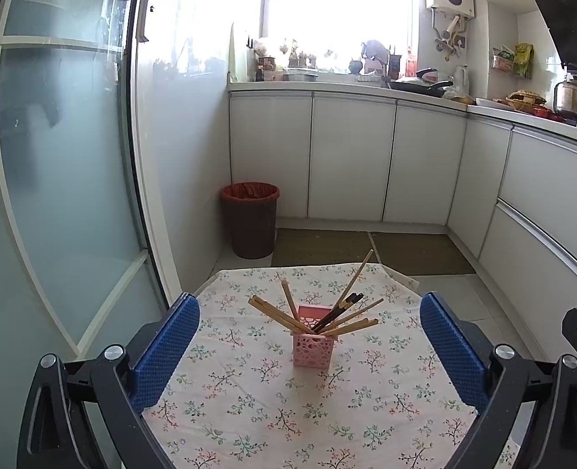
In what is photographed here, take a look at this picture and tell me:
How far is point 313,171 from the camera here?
130.7 centimetres

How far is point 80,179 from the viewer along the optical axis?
288mm

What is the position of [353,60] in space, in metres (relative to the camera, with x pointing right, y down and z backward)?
(0.413, -1.168, -1.518)

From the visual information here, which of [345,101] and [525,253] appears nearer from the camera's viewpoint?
[525,253]

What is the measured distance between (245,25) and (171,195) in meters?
1.121

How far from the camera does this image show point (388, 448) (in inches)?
11.99

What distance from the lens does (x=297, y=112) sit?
1.174 metres

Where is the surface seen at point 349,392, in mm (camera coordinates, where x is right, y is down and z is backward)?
(102, 280, -414)

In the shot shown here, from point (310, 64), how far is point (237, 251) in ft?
4.259

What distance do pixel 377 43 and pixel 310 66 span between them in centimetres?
49.6

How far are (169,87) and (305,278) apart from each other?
2.161ft

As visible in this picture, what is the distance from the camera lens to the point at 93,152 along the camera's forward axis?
1.008 feet

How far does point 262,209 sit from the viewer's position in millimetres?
1138

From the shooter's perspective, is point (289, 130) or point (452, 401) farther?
point (289, 130)

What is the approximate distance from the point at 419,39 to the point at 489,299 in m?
1.661

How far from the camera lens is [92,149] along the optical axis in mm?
302

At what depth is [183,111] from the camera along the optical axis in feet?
2.494

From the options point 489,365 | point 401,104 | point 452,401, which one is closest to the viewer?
point 489,365

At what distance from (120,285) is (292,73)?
1.495 metres

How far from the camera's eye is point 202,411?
0.372m

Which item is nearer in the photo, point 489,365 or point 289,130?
point 489,365

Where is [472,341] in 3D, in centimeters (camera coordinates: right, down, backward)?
(6.0, 3.7, -7.1)

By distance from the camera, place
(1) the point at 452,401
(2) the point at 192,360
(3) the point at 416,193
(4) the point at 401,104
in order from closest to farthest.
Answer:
(1) the point at 452,401 → (2) the point at 192,360 → (4) the point at 401,104 → (3) the point at 416,193
